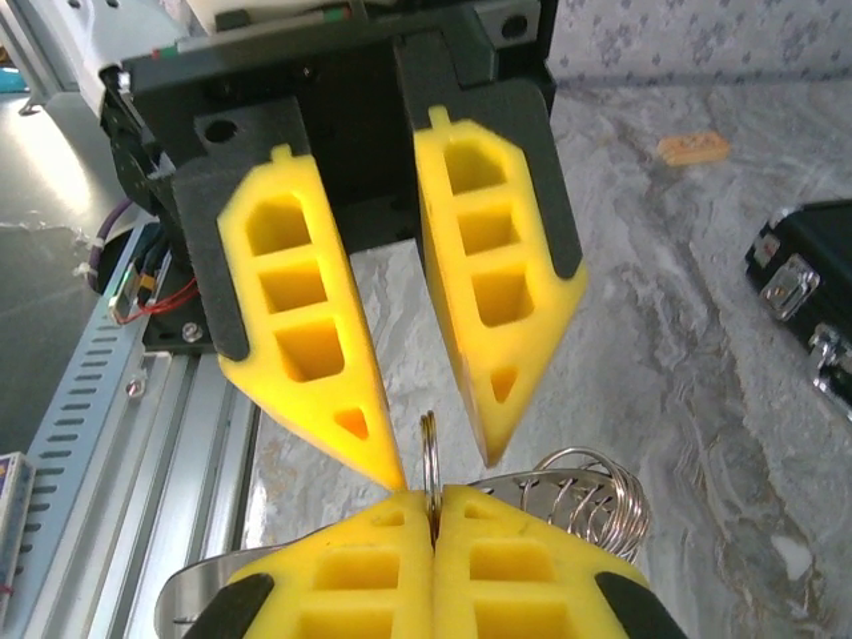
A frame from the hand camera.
**Guess how far the black case at x=800, y=253 is from the lens.
[A] 8 cm [B] 13 cm [C] 21 cm [D] 34 cm**
D

**Actual length of the metal tag at x=794, y=280, please.
[A] 2 cm [B] 4 cm [C] 1 cm**
B

**Across, is the metal tag at x=794, y=280 bigger than 1.4 cm?
[A] Yes [B] No**
A

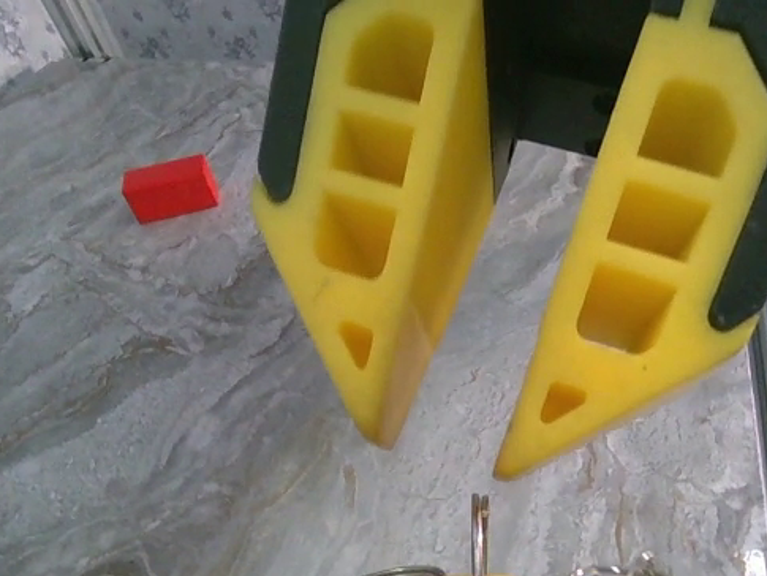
**Guess how far the red block at x=176, y=189 is from the lens.
[A] 21 cm [B] 45 cm**
B

**Actual length of the red block at x=176, y=189, please.
[A] 4 cm [B] 6 cm**
B

**Across, is the red block at x=176, y=189 bigger than 6 cm?
[A] No [B] Yes**
A

